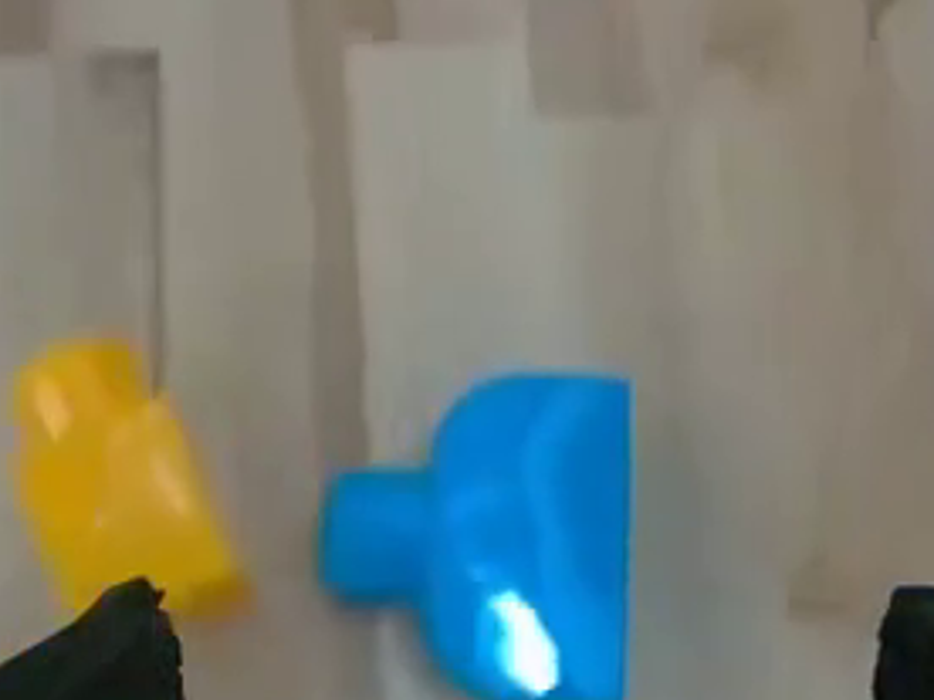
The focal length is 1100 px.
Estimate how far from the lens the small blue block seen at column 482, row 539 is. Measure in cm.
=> 20.6 cm
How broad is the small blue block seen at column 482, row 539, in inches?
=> 2.3 in
